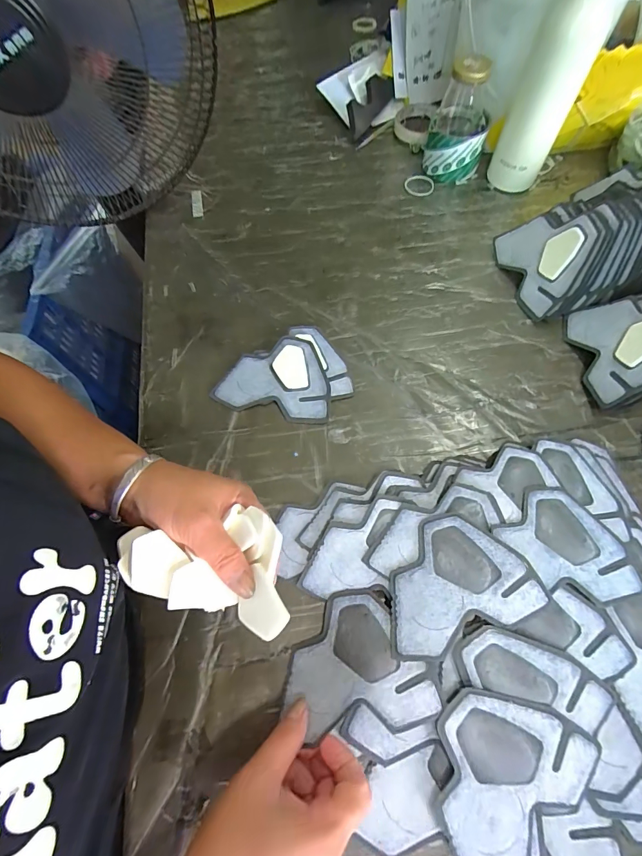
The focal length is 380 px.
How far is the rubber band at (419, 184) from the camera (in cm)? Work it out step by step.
Edges: (403, 185), (435, 185)
Actual size ~ 4.6 cm
Size in the image = 435 - 403 = 32 px
Depth = focal length * actual size / size in the image = 380 * 4.6 / 32 = 54.6 cm
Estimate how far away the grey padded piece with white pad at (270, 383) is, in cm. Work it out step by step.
Edges: (212, 392), (327, 391)
Actual size ~ 12.7 cm
Size in the image = sqrt((327 - 212)**2 + (392 - 391)**2) = 115 px
Depth = focal length * actual size / size in the image = 380 * 12.7 / 115 = 42.0 cm
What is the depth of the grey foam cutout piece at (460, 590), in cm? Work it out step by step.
Edges: (392, 595), (546, 595)
Actual size ~ 12.8 cm
Size in the image = 546 - 392 = 154 px
Depth = focal length * actual size / size in the image = 380 * 12.8 / 154 = 31.6 cm
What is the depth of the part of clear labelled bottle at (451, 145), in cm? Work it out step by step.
Edges: (455, 106), (455, 183)
Actual size ~ 11.1 cm
Size in the image = 183 - 106 = 77 px
Depth = focal length * actual size / size in the image = 380 * 11.1 / 77 = 54.8 cm
